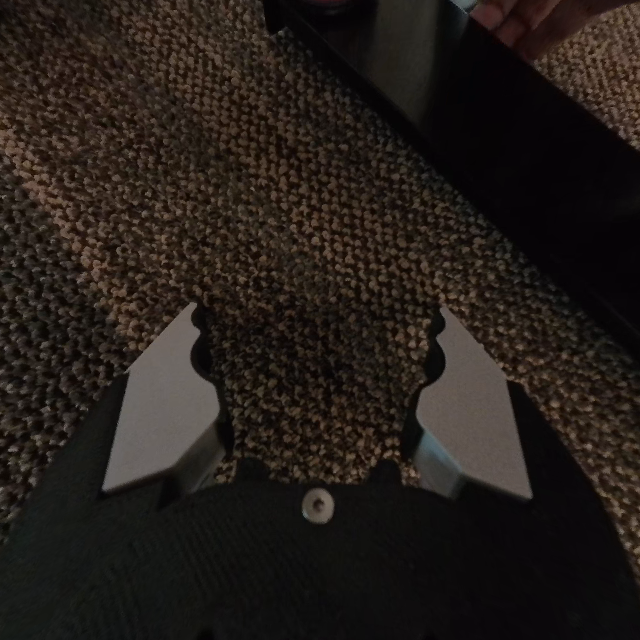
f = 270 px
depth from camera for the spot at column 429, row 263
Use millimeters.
153 millimeters, roughly.
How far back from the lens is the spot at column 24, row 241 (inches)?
Roughly 6.0 inches.
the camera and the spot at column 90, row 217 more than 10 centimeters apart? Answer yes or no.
yes
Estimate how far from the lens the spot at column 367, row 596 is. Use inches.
About 1.6 inches from the camera.
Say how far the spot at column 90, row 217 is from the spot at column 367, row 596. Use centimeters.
About 21.0 centimeters, straight-line.
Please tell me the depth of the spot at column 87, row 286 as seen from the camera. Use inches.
5.8 inches or so.
